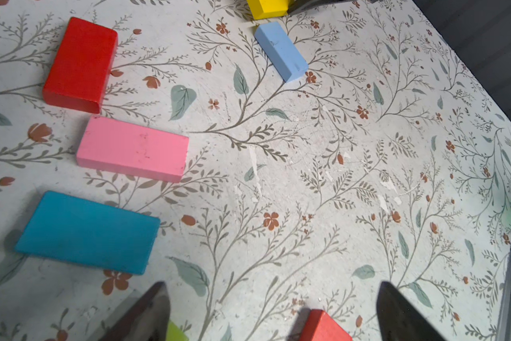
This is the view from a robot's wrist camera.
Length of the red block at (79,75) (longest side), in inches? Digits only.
2.4

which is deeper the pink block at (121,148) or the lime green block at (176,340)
pink block

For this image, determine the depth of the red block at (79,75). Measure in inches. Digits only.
6.7

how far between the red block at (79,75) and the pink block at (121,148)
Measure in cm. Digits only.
5.3

